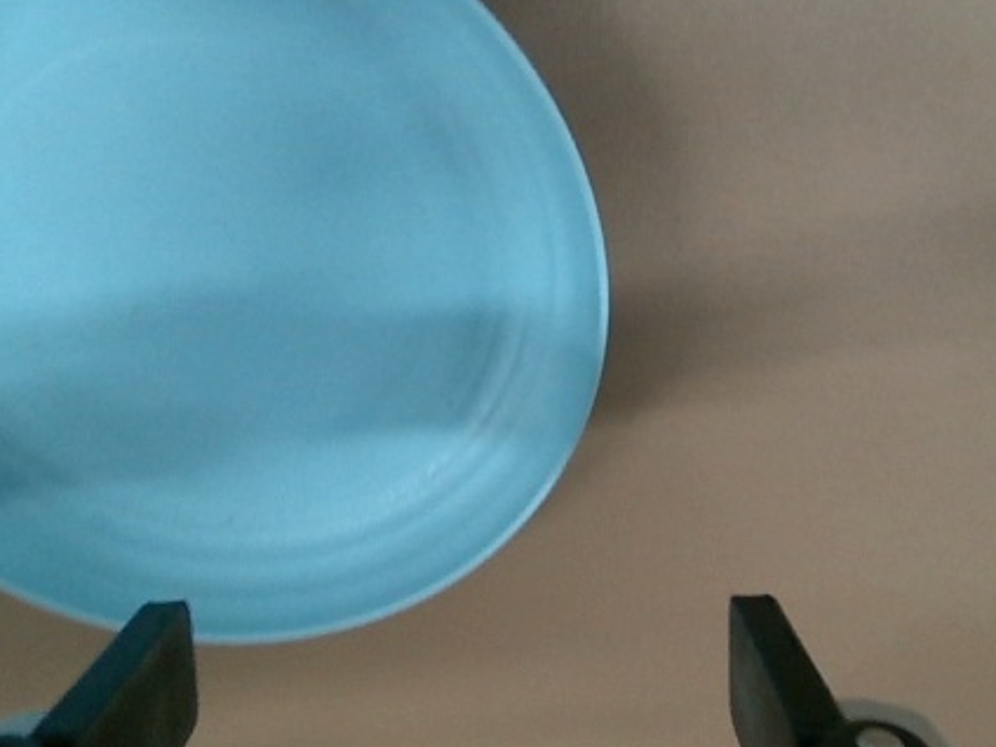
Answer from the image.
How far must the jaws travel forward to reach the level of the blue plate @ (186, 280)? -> ~7.4 cm
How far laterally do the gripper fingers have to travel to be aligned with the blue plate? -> left: 7.5 cm
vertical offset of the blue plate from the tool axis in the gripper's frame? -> up: 5.1 cm
